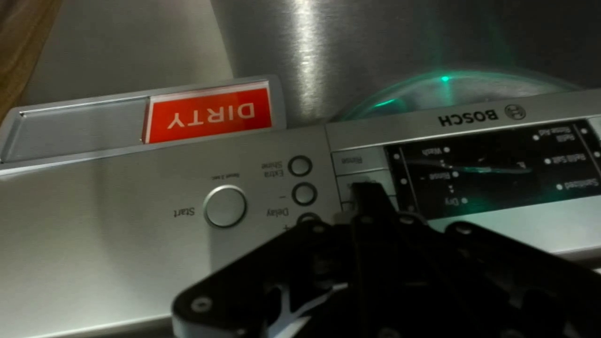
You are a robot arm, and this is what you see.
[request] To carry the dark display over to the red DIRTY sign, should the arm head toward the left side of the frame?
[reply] yes
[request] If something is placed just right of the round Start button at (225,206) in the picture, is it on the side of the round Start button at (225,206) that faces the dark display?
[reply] yes
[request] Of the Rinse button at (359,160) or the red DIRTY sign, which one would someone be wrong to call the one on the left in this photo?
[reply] the Rinse button
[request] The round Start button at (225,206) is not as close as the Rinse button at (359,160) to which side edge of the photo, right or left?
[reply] right
